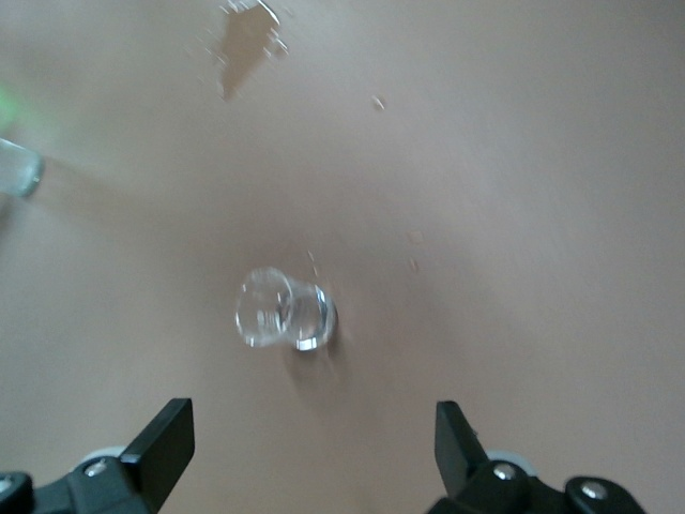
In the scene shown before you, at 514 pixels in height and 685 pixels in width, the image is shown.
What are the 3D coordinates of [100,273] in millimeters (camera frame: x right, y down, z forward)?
(-276, 17, 462)

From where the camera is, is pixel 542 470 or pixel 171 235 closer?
pixel 542 470

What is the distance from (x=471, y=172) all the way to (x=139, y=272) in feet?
1.122

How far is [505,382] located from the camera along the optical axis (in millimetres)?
240

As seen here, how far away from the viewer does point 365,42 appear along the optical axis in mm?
361

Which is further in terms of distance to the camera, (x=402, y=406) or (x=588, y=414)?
(x=402, y=406)

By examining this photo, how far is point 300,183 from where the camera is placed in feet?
1.166

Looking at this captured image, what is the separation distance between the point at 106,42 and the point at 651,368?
747 mm

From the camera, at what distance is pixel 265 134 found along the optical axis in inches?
15.40

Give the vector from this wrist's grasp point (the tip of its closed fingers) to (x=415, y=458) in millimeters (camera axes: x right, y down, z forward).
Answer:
(54, 63, 89)

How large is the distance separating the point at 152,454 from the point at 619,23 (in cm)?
34.1

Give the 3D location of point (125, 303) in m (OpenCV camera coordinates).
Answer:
(-0.227, 0.047, 0.427)

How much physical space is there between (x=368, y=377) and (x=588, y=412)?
130mm

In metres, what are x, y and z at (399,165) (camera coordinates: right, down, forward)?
(0.041, -0.070, 0.313)

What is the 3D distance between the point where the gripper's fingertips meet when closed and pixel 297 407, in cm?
14.8

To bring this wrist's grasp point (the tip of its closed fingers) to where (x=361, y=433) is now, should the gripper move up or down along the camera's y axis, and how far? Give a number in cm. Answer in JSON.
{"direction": "down", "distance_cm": 5.6}

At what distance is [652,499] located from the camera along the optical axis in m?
0.198

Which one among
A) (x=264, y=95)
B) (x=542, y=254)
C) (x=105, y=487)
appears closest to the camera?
(x=105, y=487)

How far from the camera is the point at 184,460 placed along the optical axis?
142 mm

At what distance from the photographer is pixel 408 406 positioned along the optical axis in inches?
10.38

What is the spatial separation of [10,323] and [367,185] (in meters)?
0.516

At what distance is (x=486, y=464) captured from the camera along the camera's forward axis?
0.358 ft

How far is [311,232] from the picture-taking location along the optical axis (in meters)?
0.335

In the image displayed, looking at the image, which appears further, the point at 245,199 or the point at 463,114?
the point at 245,199

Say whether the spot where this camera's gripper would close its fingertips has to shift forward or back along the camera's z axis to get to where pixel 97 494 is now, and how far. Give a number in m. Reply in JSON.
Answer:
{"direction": "back", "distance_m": 0.068}

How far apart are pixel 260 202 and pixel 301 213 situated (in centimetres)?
4.8

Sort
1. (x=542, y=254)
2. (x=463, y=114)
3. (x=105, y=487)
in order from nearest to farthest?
(x=105, y=487) → (x=542, y=254) → (x=463, y=114)
